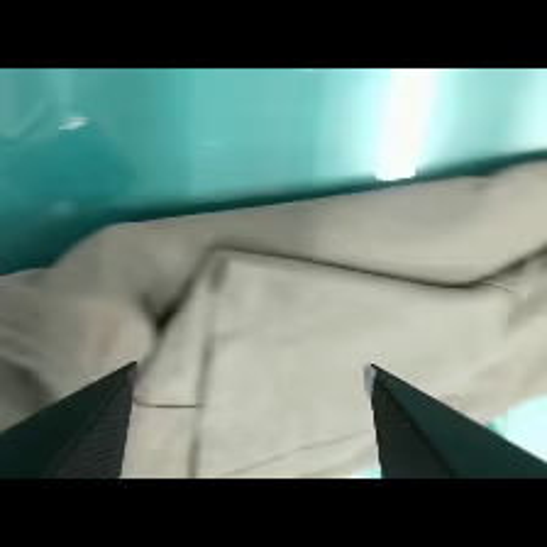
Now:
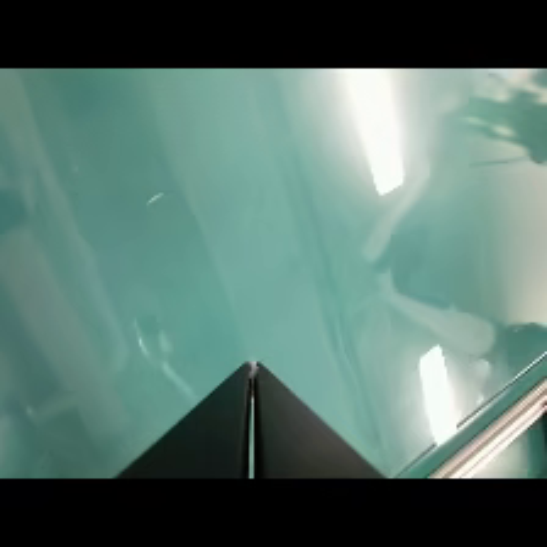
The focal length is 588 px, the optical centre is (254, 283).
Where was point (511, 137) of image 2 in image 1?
out of view
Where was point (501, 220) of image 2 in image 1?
out of view
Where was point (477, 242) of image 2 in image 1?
out of view
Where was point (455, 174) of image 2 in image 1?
out of view
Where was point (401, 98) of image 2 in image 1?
out of view
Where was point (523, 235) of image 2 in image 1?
out of view
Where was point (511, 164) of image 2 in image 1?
out of view
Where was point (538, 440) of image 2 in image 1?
out of view
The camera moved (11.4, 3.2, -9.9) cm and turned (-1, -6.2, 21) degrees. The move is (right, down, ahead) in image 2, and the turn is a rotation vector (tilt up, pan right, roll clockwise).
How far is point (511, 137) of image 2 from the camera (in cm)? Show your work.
Same point in image 1: out of view, so can't triangulate
Depth by eye ≈ 52.8 cm
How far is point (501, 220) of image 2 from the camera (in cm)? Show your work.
Same point in image 1: out of view, so can't triangulate
Depth by eye ≈ 54.9 cm
